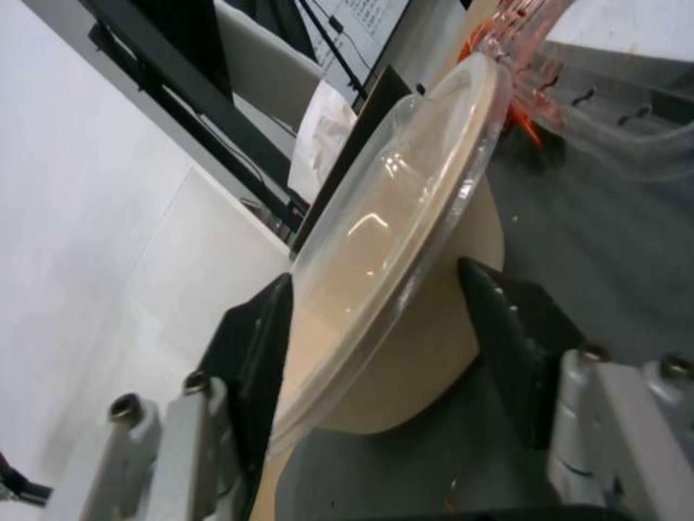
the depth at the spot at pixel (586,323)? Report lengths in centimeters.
That's 12.9cm.

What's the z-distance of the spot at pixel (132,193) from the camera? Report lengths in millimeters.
It's about 489mm away.

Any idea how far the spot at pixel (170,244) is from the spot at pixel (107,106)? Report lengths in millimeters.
Around 175mm, point to point.

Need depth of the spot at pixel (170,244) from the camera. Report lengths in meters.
Close to 0.454m.

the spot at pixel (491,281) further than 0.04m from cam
yep

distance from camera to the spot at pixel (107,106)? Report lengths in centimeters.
It's about 48.0cm away.

